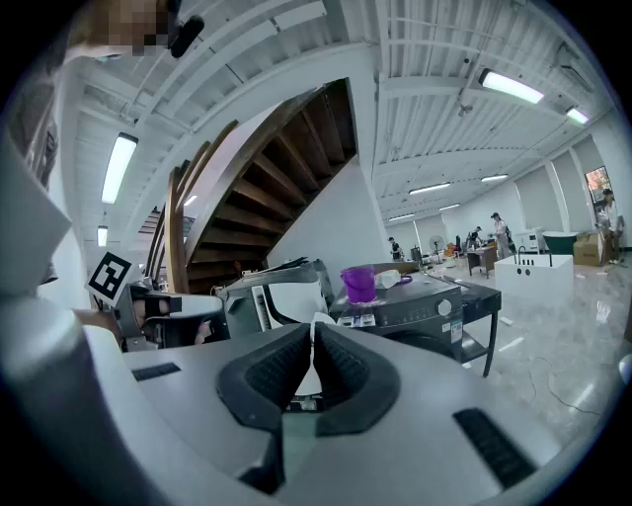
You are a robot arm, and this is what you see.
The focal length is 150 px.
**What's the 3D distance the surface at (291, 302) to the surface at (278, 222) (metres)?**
1.544 metres

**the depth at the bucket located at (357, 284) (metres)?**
0.661 metres

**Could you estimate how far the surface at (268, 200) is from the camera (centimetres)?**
157.2 centimetres

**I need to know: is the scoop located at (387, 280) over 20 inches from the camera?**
yes

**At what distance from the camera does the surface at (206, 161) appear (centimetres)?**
104.9 centimetres

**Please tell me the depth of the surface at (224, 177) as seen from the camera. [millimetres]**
1021 millimetres

